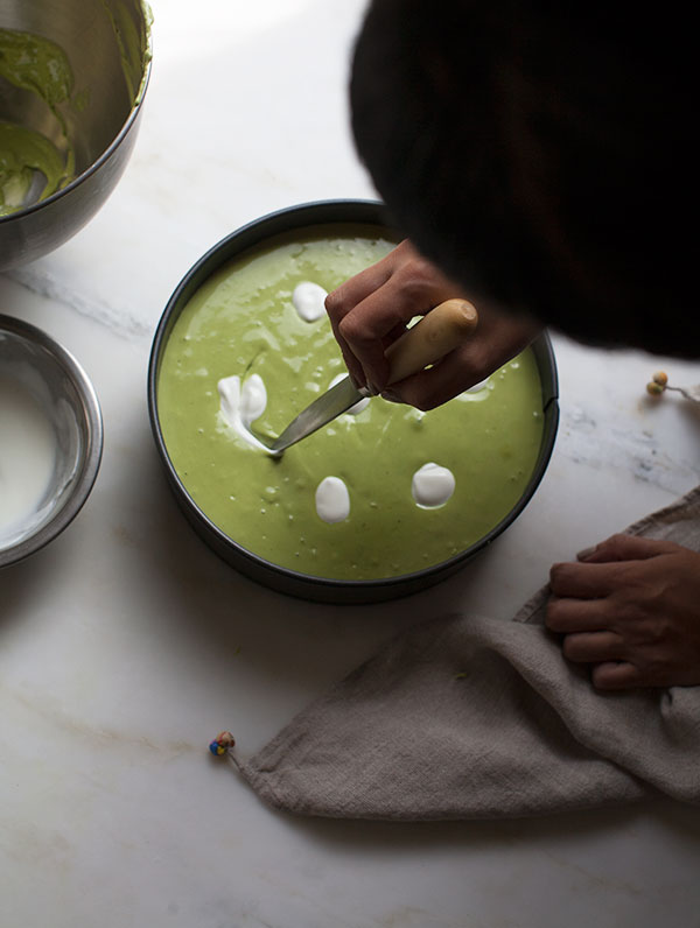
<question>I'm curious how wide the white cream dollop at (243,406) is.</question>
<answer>Approx. 1.1 inches.</answer>
